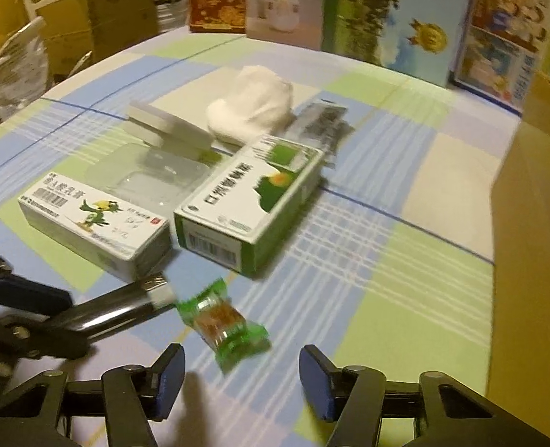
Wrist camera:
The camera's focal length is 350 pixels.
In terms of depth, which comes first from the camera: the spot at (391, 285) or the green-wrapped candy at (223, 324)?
green-wrapped candy at (223, 324)
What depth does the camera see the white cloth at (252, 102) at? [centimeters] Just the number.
30.7
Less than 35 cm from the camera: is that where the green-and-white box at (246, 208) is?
yes
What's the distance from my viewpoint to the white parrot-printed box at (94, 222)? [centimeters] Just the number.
20.3
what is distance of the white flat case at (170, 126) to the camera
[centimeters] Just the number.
25.1
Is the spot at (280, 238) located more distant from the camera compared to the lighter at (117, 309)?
yes
